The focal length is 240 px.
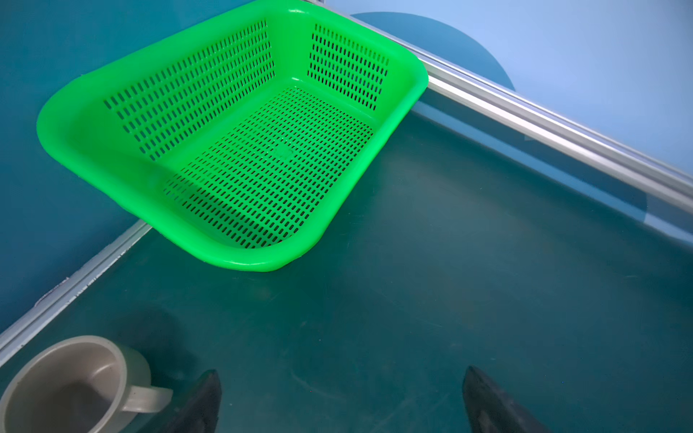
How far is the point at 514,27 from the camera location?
32.6 centimetres

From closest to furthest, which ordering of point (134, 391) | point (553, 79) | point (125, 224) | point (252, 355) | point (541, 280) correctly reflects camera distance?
point (134, 391)
point (252, 355)
point (125, 224)
point (541, 280)
point (553, 79)

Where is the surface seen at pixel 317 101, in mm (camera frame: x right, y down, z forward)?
(-43, -205, 406)

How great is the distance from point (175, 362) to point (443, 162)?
41.0cm

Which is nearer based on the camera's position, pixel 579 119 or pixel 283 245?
pixel 283 245

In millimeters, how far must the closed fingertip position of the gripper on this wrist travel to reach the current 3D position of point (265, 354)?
161

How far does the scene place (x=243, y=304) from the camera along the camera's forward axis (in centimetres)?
24.5

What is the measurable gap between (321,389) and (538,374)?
0.742 ft

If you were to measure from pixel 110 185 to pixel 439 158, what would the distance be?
39.5 centimetres

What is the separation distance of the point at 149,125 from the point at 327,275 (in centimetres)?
25.6

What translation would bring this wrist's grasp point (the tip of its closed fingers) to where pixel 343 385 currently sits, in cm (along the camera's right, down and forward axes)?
(0.2, 8.1, 12.9)

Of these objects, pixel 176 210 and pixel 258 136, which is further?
pixel 258 136

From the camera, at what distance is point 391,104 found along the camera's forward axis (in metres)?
0.36

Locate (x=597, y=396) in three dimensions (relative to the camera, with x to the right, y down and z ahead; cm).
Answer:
(26.4, 15.7, 24.9)

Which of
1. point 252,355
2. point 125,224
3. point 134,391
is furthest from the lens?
point 125,224

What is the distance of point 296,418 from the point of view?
0.21 metres

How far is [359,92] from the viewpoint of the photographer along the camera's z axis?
387mm

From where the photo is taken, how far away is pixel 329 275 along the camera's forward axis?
271 mm

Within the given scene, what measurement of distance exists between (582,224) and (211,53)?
0.56m

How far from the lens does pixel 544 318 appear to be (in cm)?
28.1

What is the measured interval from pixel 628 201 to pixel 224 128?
0.65m

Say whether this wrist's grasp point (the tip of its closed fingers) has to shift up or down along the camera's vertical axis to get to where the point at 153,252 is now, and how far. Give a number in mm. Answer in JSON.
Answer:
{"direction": "up", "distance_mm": 31}

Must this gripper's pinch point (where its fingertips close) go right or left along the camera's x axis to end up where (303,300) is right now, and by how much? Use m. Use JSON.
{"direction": "left", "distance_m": 0.041}

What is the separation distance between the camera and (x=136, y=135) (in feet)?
0.87

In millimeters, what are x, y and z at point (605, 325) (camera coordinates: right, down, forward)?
(314, 103, 288)

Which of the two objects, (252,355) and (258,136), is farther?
(258,136)

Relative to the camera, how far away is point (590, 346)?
0.896 feet
